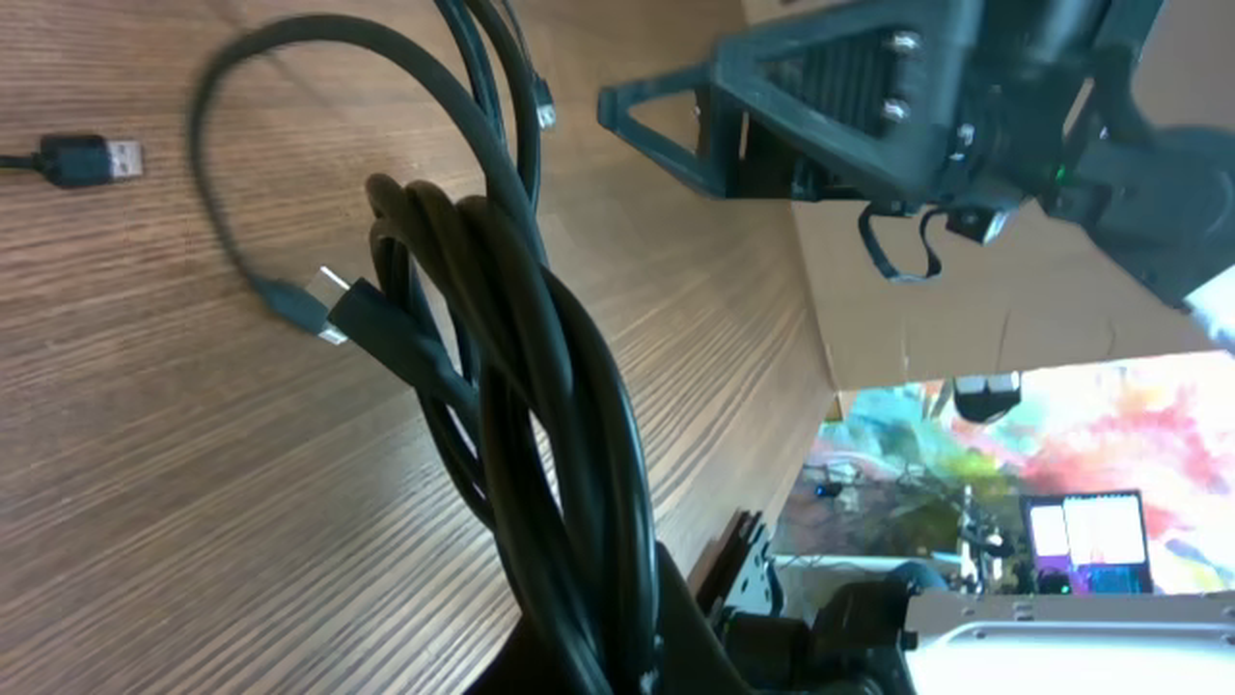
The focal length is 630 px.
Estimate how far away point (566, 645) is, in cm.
6.2
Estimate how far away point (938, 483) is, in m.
2.260
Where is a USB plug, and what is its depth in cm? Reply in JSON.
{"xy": [87, 159], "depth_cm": 20.0}
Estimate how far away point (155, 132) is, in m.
0.221
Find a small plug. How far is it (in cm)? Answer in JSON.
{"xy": [309, 305], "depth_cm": 26.1}
